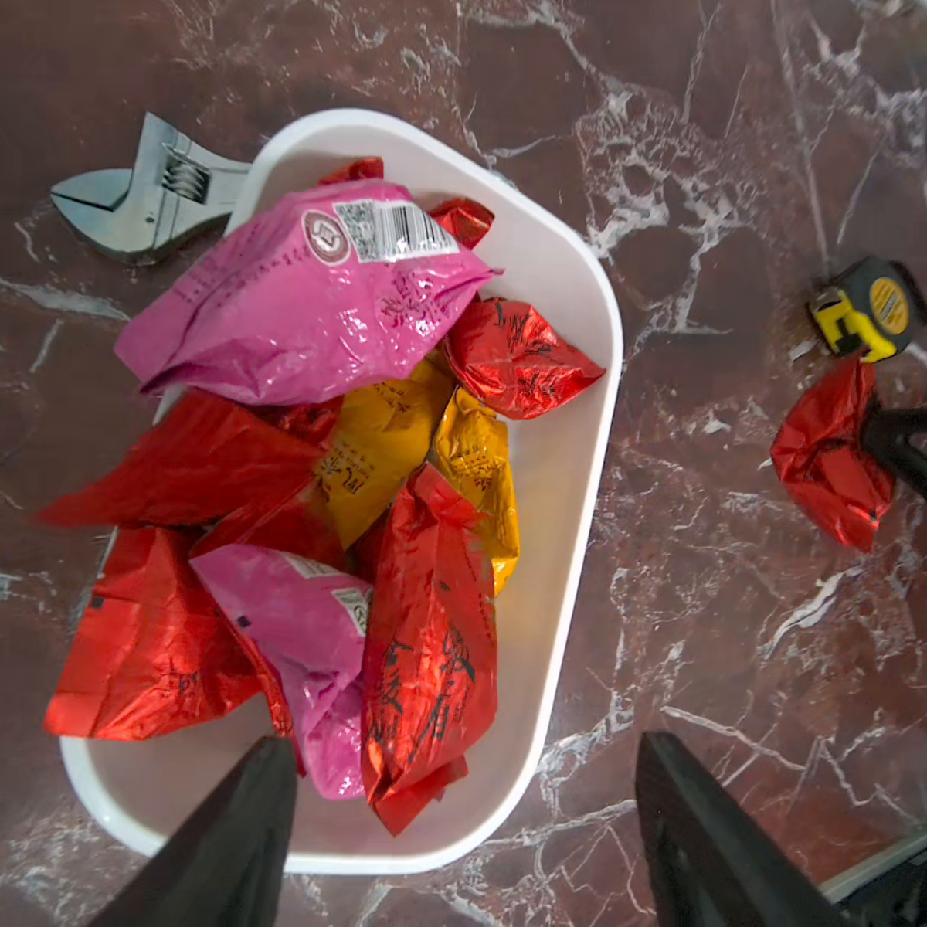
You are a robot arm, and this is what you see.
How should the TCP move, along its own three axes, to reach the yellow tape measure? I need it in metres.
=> Right 0.296 m, up 0.010 m, forward 0.323 m
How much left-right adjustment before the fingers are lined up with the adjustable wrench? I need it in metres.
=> Left 0.125 m
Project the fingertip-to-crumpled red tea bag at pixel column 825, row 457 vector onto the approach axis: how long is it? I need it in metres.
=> Approx. 0.147 m
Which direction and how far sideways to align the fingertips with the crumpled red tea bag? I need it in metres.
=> Right 0.163 m
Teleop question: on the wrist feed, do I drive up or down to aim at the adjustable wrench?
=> Up
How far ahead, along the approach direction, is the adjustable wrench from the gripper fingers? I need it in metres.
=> Approx. 0.165 m
